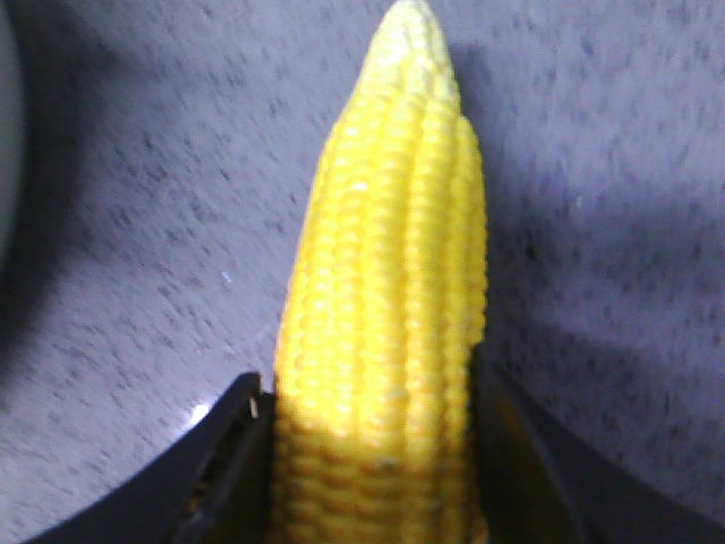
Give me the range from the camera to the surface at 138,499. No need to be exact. About 3 inches.
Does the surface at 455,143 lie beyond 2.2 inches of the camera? Yes.
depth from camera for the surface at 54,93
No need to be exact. About 8 inches.
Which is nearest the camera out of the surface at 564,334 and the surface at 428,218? The surface at 428,218.
